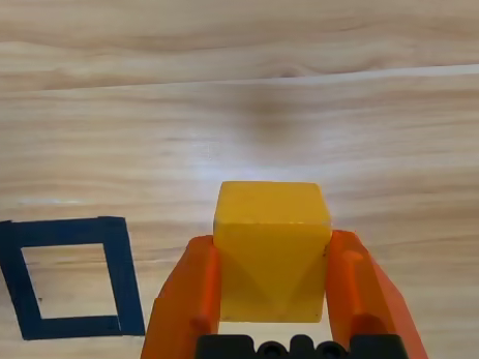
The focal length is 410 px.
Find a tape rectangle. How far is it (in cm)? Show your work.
Position in the image: (121, 277)
Edge pixels: (5, 282), (135, 275)
Apparent size = √((135 - 5)² + (282 - 275)²) = 130 px
Actual size ≈ 10.2 cm
Depth = focal length × actual size / apparent size = 410 × 10.2 / 130 = 32.2 cm
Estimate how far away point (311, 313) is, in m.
0.15
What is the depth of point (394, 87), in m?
0.25
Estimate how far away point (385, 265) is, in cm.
29.6
